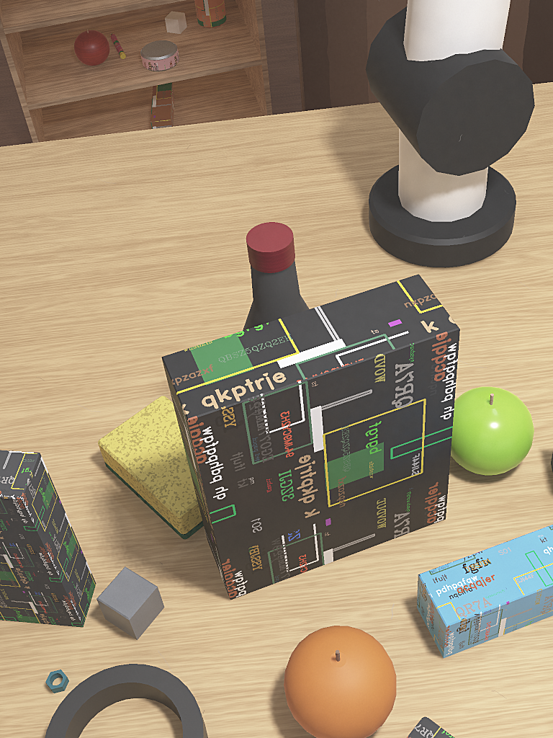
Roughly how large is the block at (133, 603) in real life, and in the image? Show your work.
True size: about 4.1 cm
Edge pixels: (109, 584), (153, 620)
Size in pixels = sqrt((153 - 109)^2 + (620 - 584)^2) = 57 px
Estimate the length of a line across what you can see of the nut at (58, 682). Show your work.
True size: about 1.6 cm
Edge pixels: (50, 672), (64, 690)
Size in pixels = sqrt((64 - 50)^2 + (690 - 672)^2) = 23 px
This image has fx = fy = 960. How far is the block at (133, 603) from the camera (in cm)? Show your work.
Depth = focal length * true size / size in pixels = 960 * 4.1 / 57 = 69.1 cm
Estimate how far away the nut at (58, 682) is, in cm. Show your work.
Depth = focal length * true size / size in pixels = 960 * 1.6 / 23 = 66.8 cm
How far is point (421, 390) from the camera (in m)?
0.60
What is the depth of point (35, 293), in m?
0.94
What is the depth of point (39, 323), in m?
0.91
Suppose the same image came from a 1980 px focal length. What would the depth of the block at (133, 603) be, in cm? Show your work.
Depth = focal length * true size / size in pixels = 1980 * 4.1 / 57 = 142.4 cm
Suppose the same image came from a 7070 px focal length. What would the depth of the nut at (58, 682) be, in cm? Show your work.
Depth = focal length * true size / size in pixels = 7070 * 1.6 / 23 = 491.8 cm
